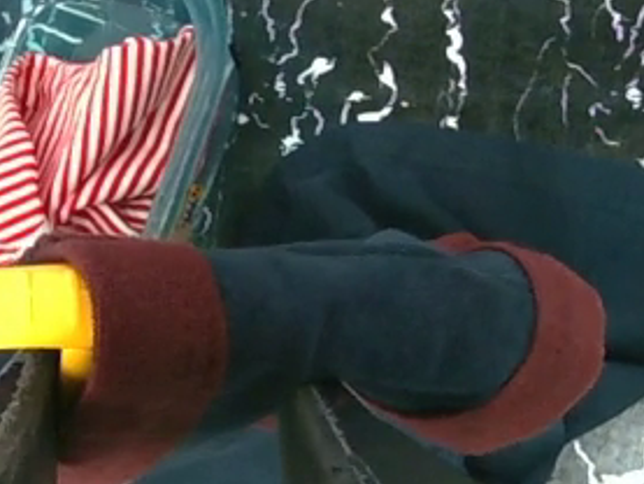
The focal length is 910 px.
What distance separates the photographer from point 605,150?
47.2cm

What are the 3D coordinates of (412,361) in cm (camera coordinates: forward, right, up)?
(15.2, 1.4, -2.0)

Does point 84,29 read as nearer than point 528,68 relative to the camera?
No

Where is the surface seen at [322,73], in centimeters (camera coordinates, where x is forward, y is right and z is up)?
(53.1, -0.1, 9.7)

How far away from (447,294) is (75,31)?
492mm

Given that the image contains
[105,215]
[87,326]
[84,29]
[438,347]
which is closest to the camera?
[87,326]

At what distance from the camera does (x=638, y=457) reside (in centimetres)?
45.6

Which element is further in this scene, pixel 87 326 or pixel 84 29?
pixel 84 29

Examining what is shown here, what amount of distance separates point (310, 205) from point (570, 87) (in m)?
0.15

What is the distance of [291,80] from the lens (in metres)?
0.54

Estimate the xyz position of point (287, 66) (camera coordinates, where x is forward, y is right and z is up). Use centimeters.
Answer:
(53.9, -2.2, 10.3)

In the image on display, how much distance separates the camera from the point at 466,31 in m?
0.50

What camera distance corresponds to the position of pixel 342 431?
0.11 m

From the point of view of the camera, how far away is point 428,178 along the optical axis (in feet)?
1.62

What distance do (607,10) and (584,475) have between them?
0.23m

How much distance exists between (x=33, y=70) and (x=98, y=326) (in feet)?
1.72

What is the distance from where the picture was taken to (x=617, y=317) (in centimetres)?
44.7

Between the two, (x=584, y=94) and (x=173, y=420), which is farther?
(x=584, y=94)

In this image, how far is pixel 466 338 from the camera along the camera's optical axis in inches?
6.33

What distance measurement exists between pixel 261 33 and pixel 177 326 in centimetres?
44.9

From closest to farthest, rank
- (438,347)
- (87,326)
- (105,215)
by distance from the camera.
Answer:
(87,326), (438,347), (105,215)

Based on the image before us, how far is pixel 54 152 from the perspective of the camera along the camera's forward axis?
53.0 centimetres

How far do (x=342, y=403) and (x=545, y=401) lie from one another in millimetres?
71
